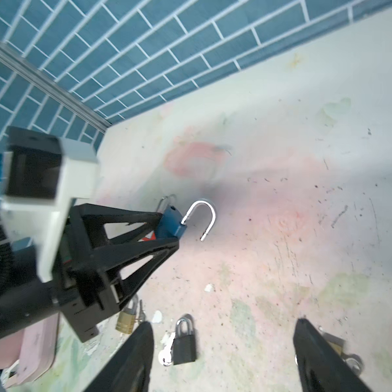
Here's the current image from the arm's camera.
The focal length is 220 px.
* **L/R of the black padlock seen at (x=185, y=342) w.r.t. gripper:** left
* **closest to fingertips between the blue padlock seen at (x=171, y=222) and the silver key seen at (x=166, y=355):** the blue padlock
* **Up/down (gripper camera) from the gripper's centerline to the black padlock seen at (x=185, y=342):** down
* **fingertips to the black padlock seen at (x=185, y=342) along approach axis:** 11.9 cm
